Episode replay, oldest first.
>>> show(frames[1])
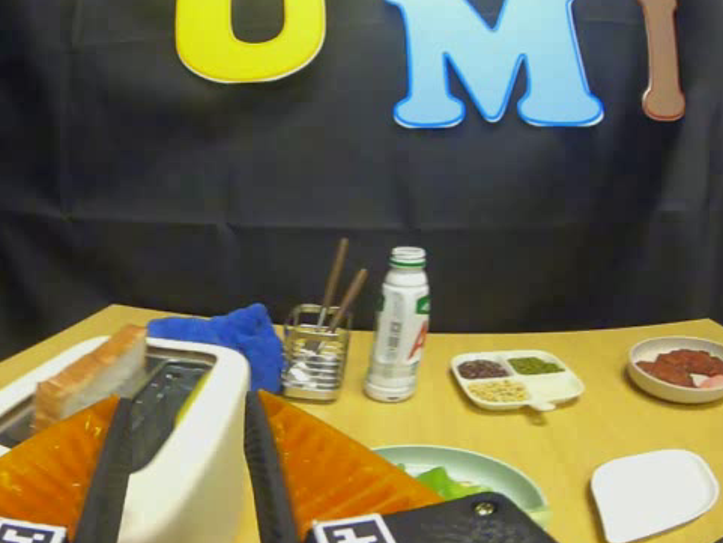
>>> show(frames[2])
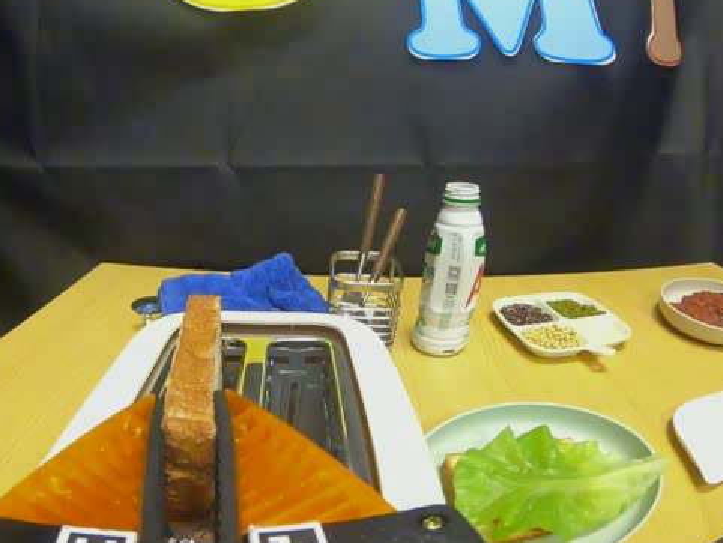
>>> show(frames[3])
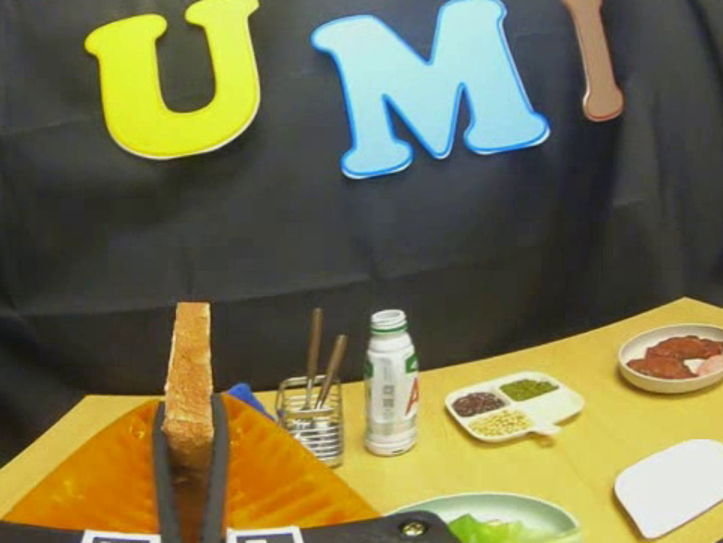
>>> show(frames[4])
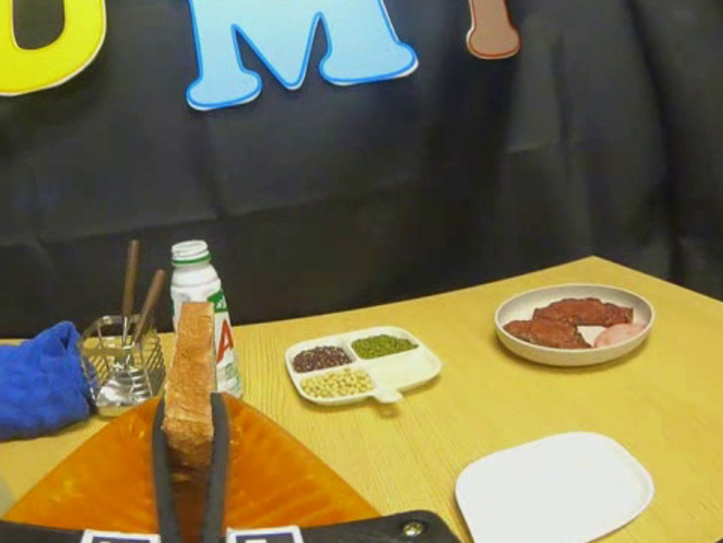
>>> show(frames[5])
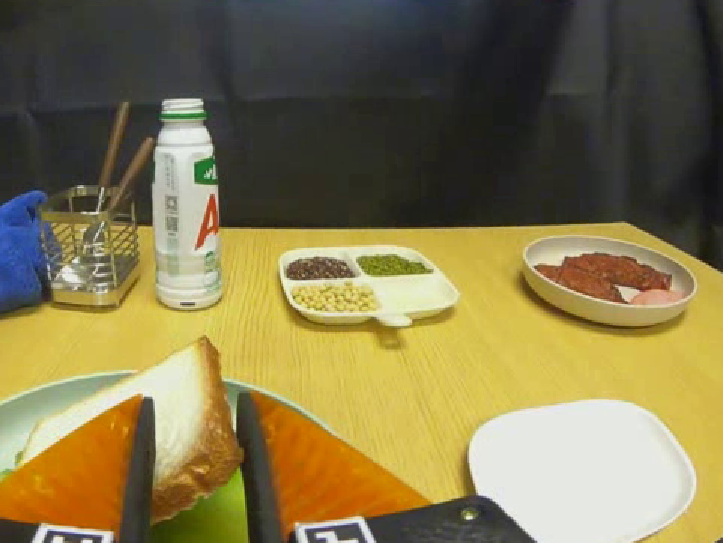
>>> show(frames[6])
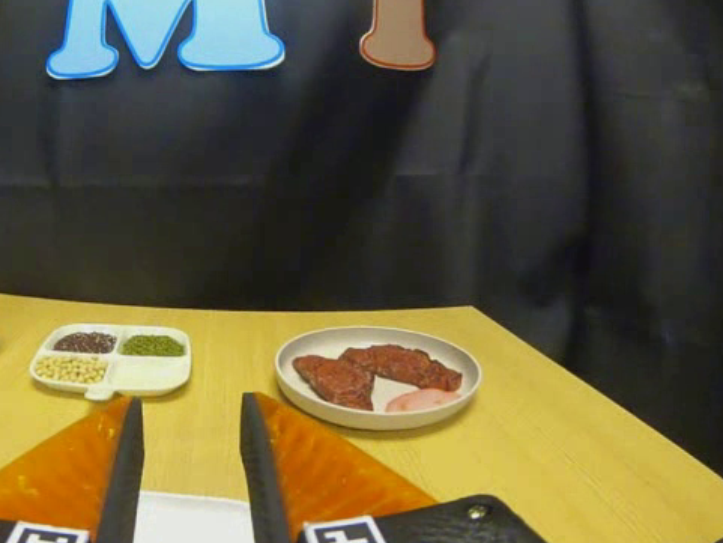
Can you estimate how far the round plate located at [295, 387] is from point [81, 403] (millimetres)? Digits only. 186
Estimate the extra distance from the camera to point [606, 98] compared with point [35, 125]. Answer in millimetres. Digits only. 137
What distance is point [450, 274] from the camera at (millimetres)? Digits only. 770
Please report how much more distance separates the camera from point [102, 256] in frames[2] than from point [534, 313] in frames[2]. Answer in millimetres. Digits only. 106
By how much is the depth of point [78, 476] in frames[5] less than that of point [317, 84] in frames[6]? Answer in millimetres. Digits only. 540
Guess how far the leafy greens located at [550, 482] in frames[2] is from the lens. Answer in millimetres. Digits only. 291
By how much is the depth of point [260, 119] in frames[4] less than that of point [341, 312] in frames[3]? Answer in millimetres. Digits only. 117
